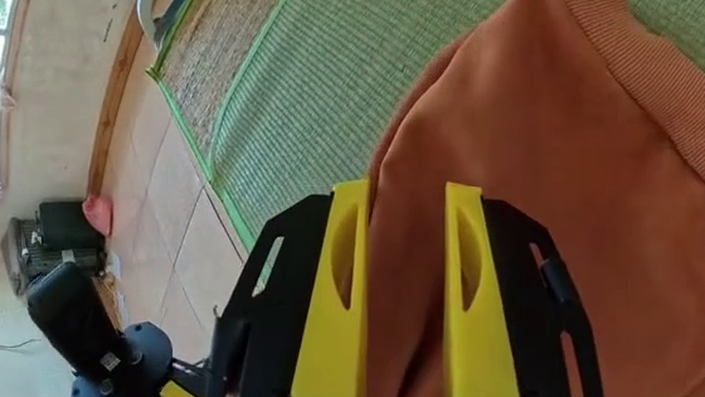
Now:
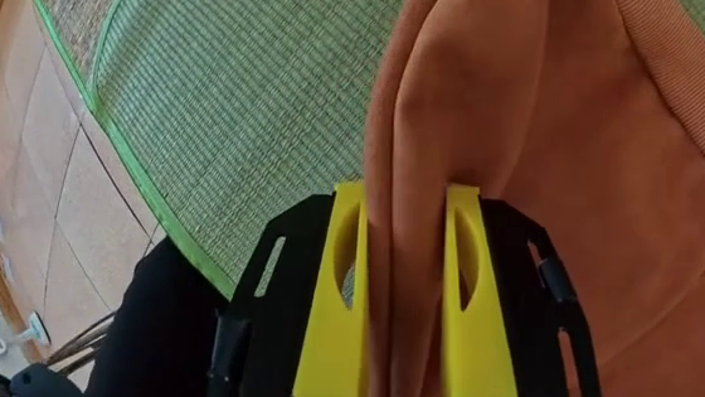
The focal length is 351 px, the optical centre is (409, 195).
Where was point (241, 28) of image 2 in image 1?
[325, 123]
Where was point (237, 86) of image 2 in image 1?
[322, 169]
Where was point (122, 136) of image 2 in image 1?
[234, 204]
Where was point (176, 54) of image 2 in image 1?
[277, 142]
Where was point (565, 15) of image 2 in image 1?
[571, 97]
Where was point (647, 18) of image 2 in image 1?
[653, 85]
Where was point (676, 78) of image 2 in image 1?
[692, 140]
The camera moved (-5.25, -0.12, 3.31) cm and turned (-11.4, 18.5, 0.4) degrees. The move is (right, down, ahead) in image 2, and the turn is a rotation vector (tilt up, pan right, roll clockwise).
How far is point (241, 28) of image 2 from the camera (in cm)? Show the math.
Same point in image 1: (325, 123)
Lens distortion: too large to triangulate
Estimated depth: about 24.8 cm
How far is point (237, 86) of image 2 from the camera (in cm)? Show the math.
Same point in image 1: (322, 169)
Lens distortion: too large to triangulate
Estimated depth: about 25.8 cm
